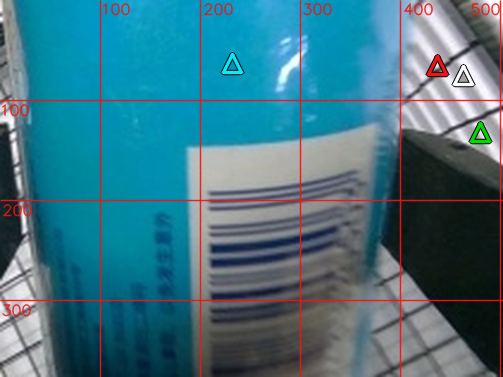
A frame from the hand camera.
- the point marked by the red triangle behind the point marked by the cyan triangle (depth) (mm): 133
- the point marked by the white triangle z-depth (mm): 187
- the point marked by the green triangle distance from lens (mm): 185
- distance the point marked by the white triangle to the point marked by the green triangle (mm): 20
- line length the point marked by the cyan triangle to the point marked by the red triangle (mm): 151
